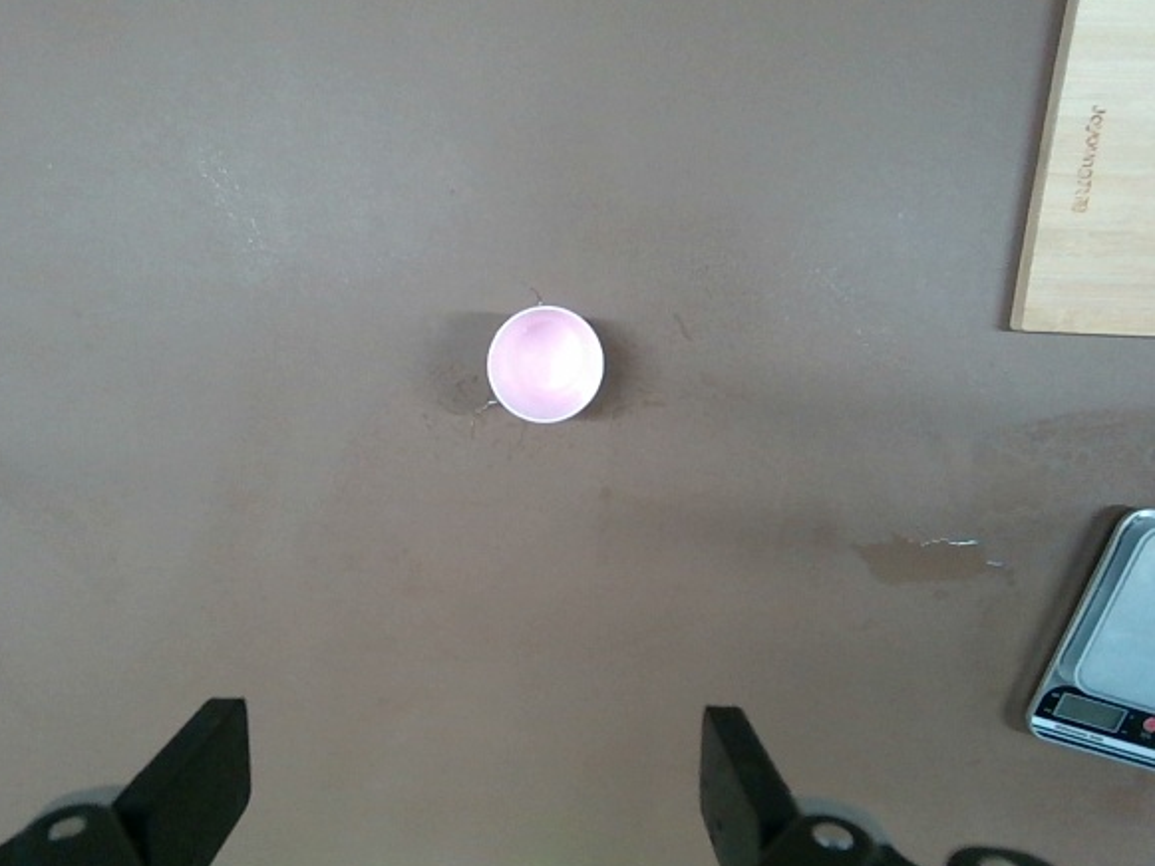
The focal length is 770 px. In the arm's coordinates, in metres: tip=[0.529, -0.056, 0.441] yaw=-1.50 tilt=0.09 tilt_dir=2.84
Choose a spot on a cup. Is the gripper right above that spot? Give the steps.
Cup: at (543, 362)
Where the gripper would land: (531, 437)
Offset right in the image ≈ 0.010 m
Offset up in the image ≈ 0.060 m
Image right, in the arm's axes = (cos(yaw), sin(yaw)) = (cos(-1.50), sin(-1.50)) = (0.071, -0.997)
Image up, in the arm's axes = (-sin(yaw), cos(yaw)) = (0.997, 0.071)
Move = offset right · image right + offset up · image up = 0.010 · (0.071, -0.997) + 0.060 · (0.997, 0.071) = (0.061, -0.006) m
Goal = tip + move = (0.529, -0.056) + (0.061, -0.006) = (0.590, -0.062) m
Distance to move = √(0.061² + (-0.006)²) = 0.061 m
Lined up (within 0.02 m)? 0.061 ≥ 0.02, so no
